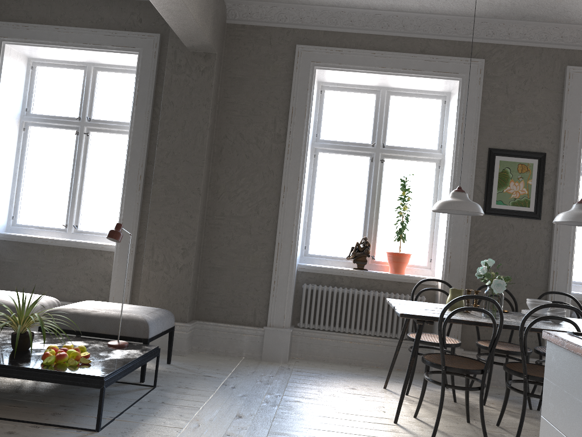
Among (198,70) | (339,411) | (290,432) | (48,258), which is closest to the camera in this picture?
(290,432)

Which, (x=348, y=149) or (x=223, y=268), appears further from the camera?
(x=348, y=149)

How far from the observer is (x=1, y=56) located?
195 inches

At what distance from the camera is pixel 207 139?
4607 mm

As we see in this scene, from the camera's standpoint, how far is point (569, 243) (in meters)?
4.55

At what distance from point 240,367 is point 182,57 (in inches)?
112

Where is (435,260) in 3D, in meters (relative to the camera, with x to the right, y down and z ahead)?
(1.22, 0.42, 4.99)

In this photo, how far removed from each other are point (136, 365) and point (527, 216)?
3.51 metres

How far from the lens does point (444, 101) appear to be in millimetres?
5084

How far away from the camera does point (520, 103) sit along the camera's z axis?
4.67m

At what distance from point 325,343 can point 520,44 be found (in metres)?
3.36

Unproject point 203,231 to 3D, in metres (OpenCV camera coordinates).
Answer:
(-1.04, 0.13, 4.76)

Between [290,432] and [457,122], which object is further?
[457,122]

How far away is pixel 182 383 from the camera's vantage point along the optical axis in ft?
12.2

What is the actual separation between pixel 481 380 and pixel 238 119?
3.09m

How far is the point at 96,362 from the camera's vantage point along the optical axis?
3.00 metres

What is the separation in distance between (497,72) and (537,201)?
1252mm

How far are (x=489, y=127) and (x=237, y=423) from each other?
3.37 m

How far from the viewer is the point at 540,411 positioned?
3905 mm

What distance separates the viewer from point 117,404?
3.16 metres

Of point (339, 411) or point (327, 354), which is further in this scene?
point (327, 354)

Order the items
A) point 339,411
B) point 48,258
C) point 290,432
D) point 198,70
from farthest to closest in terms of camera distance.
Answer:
point 48,258, point 198,70, point 339,411, point 290,432

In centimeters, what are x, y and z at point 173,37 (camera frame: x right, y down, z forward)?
(-129, -168, 467)
